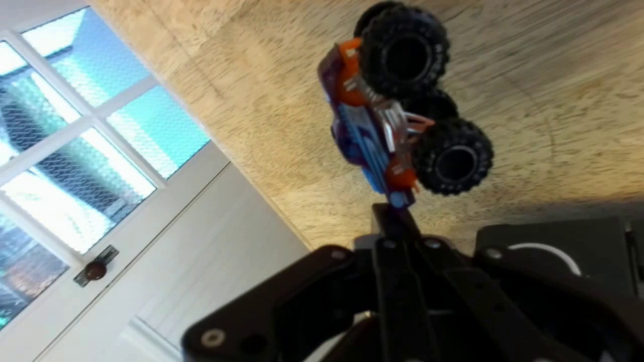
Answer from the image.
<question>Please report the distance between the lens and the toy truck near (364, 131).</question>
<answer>roughly 13.6 cm</answer>
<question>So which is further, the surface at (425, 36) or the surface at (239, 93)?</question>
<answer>the surface at (239, 93)</answer>
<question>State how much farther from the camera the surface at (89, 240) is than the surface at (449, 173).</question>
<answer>roughly 101.4 cm</answer>
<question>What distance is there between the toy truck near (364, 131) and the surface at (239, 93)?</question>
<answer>roughly 16.1 cm</answer>
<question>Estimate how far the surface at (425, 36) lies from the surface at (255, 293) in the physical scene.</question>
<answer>roughly 9.1 cm</answer>
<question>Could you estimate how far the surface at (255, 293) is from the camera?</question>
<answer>roughly 10.1 cm</answer>
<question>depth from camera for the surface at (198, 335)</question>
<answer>roughly 8.5 cm</answer>
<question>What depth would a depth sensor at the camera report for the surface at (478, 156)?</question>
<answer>roughly 12.5 cm</answer>
